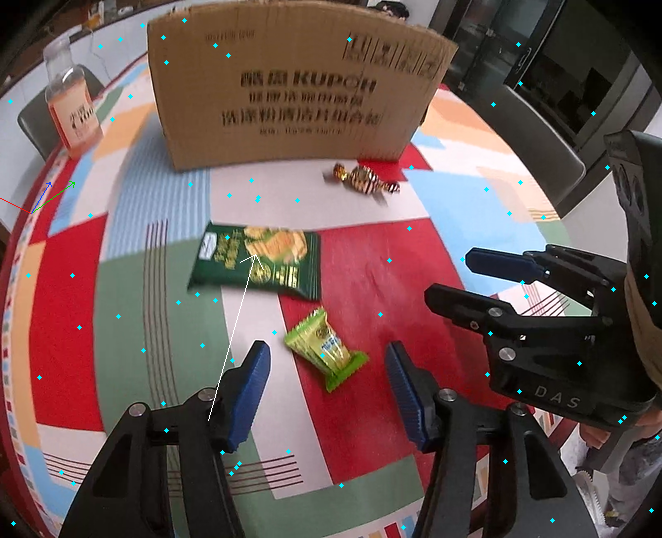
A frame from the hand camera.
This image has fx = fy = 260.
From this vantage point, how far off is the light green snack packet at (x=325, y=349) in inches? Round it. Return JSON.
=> {"estimate_in": 6}
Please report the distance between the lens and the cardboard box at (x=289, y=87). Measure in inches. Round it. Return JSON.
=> {"estimate_in": 6}
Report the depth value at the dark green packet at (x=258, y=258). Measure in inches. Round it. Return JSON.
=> {"estimate_in": 6}
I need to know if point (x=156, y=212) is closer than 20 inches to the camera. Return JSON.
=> {"estimate": true}
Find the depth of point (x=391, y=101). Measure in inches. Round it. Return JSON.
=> {"estimate_in": 7}
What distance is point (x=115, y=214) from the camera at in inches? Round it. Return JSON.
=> {"estimate_in": 7}
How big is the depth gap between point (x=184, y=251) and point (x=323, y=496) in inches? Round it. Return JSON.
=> {"estimate_in": 2}
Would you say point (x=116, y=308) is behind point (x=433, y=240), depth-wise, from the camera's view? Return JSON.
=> {"estimate": false}
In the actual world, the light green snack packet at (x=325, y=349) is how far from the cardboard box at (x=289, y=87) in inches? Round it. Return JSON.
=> {"estimate_in": 7}
